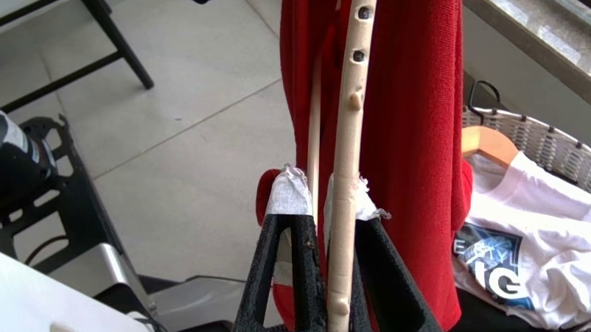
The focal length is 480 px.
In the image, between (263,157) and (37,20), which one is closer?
(263,157)

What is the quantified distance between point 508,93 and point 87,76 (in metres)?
1.105

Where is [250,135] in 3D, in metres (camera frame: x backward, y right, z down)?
(-1.175, -0.111, -0.074)

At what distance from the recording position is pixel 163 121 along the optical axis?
1240 mm

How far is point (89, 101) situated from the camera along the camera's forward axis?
1.321m

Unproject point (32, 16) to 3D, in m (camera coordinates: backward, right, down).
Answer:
(-1.569, -0.864, -0.489)

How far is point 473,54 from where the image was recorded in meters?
1.027

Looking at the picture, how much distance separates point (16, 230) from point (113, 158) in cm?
68.1

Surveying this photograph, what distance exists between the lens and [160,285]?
74.2 cm

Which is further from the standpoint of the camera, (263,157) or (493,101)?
(263,157)

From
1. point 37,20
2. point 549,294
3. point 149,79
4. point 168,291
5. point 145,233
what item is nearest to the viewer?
point 549,294

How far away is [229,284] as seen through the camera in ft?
2.336

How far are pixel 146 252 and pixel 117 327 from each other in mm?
688

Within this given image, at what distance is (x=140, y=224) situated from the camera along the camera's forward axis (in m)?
1.076

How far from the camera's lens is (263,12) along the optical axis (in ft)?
4.638

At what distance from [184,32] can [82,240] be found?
1.031 meters

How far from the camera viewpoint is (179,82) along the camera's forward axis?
1311mm

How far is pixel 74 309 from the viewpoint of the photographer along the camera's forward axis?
1.045 feet

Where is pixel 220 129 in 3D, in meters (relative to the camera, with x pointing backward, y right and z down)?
(-1.197, -0.187, -0.089)

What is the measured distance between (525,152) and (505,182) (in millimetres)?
90

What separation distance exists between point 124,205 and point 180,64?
451 millimetres

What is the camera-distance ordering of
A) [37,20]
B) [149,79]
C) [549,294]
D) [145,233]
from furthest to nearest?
[37,20] > [149,79] > [145,233] > [549,294]

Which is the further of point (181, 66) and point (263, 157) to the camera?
point (181, 66)
